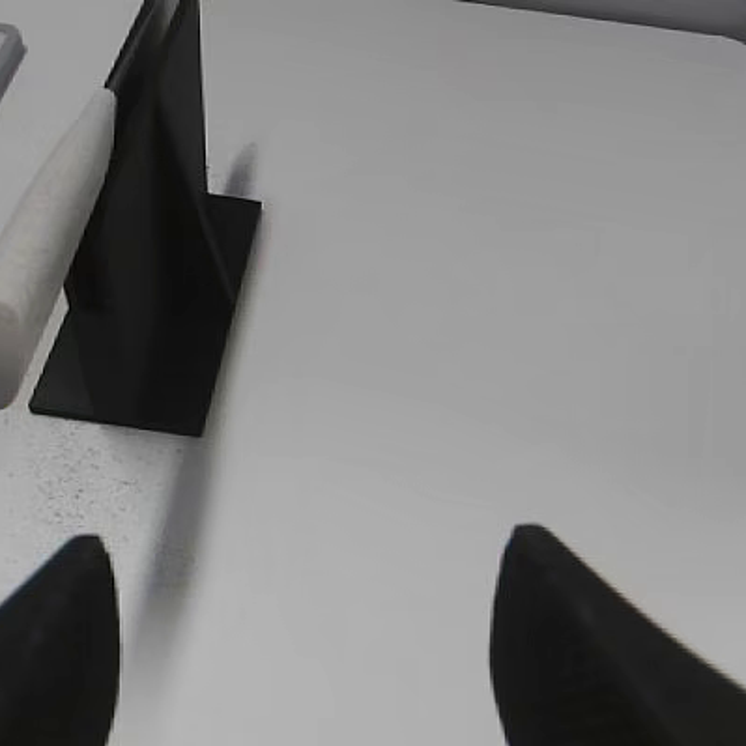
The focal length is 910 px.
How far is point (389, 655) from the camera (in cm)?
35.6
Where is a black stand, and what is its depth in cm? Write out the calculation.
Pixel: (157, 270)
Endpoints: (117, 423), (201, 81)
Size in pixels = √((201 - 117)² + (423 - 81)²) = 352 px
Actual size ≈ 16.3 cm
Depth = focal length × actual size / size in pixels = 910 × 16.3 / 352 = 42.1 cm
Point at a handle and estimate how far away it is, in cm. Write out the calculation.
Pixel: (15, 290)
Endpoints: (4, 231), (71, 259)
Size in pixels = √((71 - 4)² + (259 - 231)²) = 73 px
Actual size ≈ 2.1 cm
Depth = focal length × actual size / size in pixels = 910 × 2.1 / 73 = 26.2 cm
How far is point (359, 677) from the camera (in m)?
0.350
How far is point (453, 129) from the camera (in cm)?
54.5
